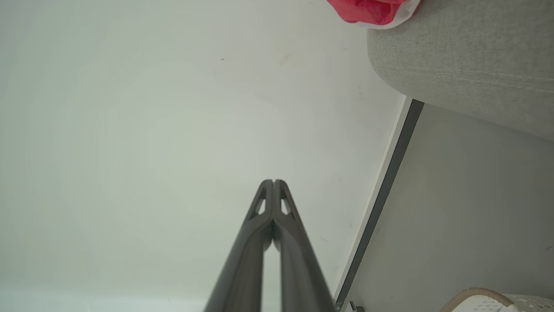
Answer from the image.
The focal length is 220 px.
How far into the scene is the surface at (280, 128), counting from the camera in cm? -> roughly 64.5 centimeters
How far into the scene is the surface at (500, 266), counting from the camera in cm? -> roughly 39.1 centimeters
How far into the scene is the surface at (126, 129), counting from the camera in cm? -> roughly 61.6 centimeters
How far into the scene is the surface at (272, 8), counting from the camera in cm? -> roughly 52.6 centimeters
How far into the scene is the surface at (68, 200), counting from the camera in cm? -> roughly 69.1 centimeters
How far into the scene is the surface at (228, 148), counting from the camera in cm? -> roughly 66.0 centimeters
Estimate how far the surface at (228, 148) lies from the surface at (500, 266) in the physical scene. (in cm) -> roughly 70.1 centimeters
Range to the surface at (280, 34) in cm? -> roughly 54.9 centimeters
